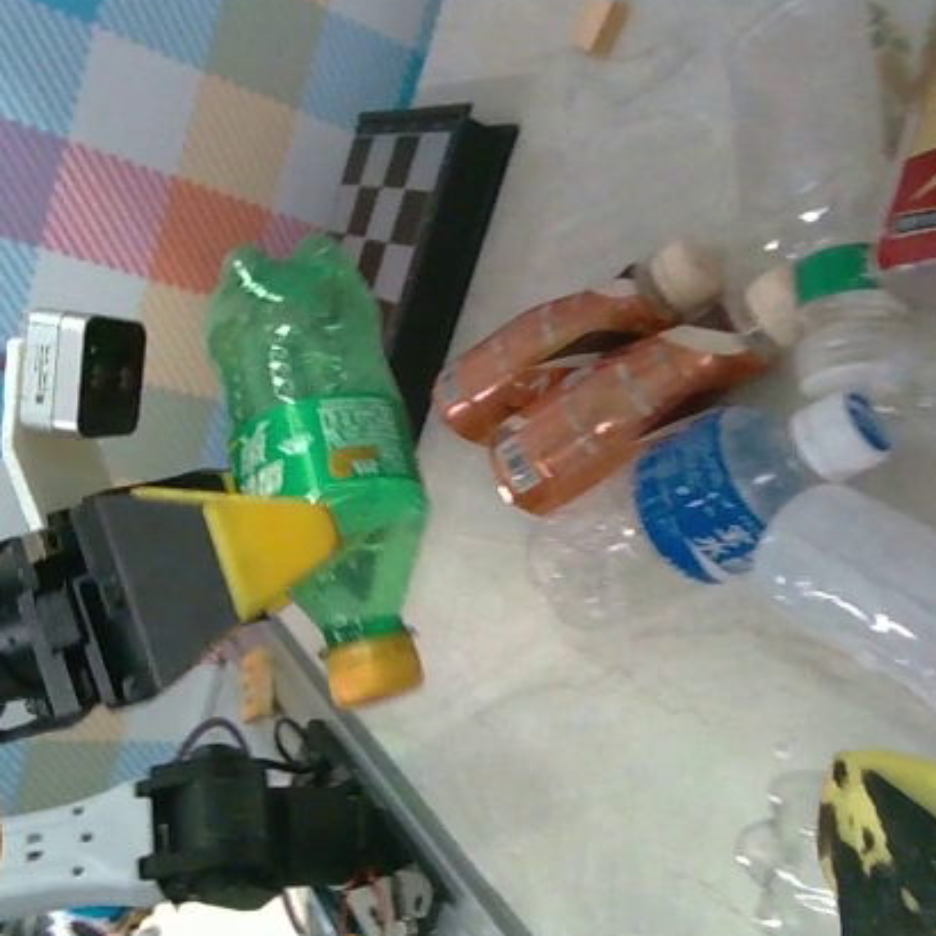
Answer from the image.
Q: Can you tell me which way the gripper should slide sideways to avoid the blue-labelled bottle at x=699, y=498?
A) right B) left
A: B)
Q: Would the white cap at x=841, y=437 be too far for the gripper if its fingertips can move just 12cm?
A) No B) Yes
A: B)
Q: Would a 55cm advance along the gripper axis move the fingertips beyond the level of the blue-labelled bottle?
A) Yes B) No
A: A)
